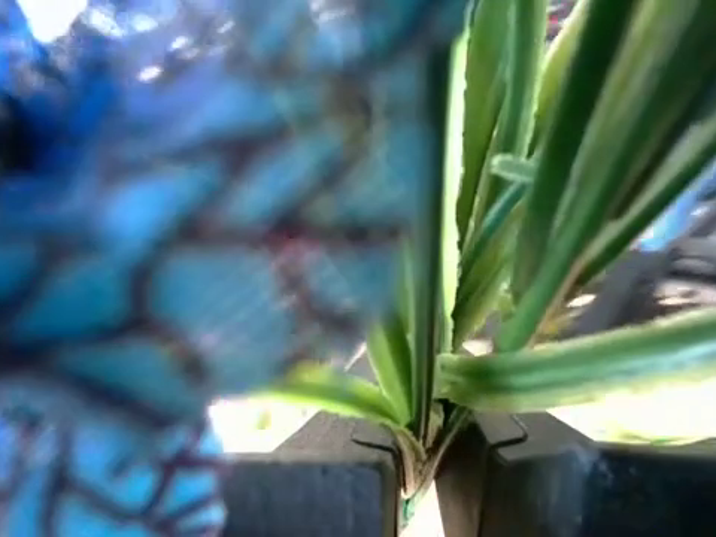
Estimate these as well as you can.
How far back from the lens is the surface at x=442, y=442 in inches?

3.1 inches

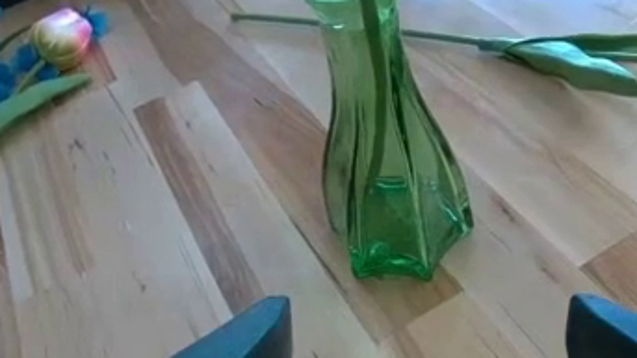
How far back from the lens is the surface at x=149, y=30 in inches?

18.1 inches

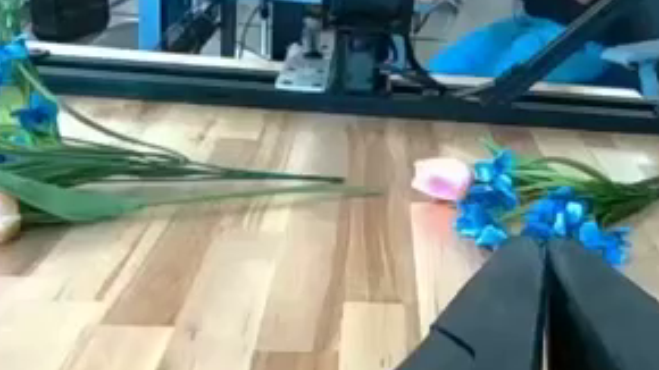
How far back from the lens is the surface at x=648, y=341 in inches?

2.7 inches

